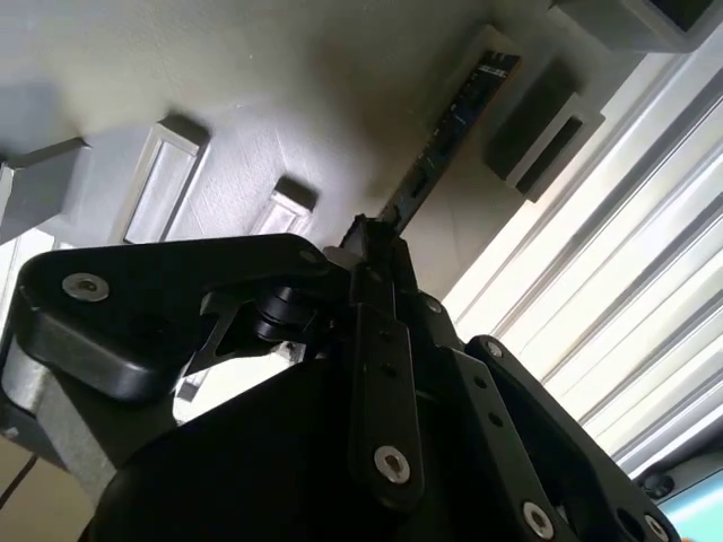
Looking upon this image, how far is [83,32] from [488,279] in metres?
0.186

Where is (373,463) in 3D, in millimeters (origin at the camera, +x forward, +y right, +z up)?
(62, 2, -27)

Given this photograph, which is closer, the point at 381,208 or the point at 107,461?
the point at 107,461

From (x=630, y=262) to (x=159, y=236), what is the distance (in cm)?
20.7

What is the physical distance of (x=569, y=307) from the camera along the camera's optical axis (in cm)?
21.5

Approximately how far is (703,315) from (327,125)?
0.203 meters

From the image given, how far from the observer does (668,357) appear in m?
0.229

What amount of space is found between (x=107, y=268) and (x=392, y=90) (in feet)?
0.391

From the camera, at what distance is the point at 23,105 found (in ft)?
0.535

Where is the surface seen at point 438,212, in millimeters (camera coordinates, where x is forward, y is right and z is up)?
(183, 32, 23)

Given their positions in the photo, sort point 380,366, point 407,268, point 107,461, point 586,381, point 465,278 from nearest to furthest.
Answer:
point 107,461 → point 380,366 → point 407,268 → point 465,278 → point 586,381

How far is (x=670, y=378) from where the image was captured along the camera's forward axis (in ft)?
0.773

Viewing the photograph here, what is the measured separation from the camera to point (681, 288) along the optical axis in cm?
21.0

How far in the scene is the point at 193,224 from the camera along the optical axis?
18.3cm

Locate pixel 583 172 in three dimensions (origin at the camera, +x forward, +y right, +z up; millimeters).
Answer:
(183, 92, 41)

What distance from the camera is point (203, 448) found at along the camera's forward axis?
0.062m

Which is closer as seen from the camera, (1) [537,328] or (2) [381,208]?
(2) [381,208]

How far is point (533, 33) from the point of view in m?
0.152

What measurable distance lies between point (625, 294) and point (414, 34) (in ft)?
0.504

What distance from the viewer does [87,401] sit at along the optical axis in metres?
0.066

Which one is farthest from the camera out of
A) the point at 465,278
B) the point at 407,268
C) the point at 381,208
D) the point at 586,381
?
the point at 586,381

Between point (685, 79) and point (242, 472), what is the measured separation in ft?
0.658

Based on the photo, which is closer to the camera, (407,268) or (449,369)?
(449,369)
